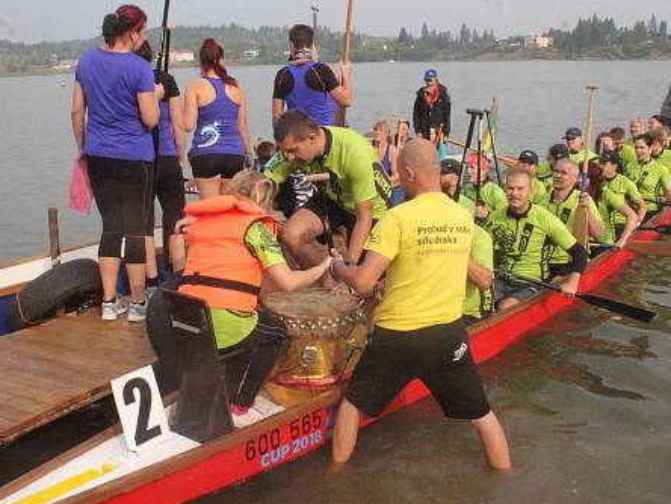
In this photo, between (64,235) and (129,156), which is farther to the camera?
(64,235)

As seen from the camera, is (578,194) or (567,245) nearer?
(567,245)

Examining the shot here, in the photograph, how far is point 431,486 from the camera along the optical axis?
5.44 m

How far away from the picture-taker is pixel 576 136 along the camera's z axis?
38.8ft

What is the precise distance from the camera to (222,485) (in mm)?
4853

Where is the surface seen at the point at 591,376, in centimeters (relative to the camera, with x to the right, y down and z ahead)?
(241, 117, 749)

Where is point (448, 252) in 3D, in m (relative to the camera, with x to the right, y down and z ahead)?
(0.65, 0.00, 4.60)

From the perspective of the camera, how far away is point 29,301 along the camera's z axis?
6.77m

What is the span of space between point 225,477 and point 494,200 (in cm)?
442

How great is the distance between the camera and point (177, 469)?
4488 mm

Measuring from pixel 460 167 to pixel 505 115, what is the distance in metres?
33.0

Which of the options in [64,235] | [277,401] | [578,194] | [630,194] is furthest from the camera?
[64,235]

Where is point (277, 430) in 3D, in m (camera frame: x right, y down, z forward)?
(-0.37, 1.14, 5.09)

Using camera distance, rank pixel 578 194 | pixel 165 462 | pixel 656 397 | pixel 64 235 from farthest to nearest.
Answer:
pixel 64 235 > pixel 578 194 > pixel 656 397 > pixel 165 462

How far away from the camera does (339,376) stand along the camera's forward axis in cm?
571

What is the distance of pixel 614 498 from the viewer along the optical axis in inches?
212

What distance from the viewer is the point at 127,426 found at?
461cm

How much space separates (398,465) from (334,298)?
1290 mm

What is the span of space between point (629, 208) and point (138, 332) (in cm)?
649

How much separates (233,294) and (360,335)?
4.14ft

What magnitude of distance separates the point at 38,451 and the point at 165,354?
1616 mm

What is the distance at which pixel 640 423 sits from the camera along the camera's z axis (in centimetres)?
652

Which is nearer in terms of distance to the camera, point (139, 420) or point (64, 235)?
point (139, 420)
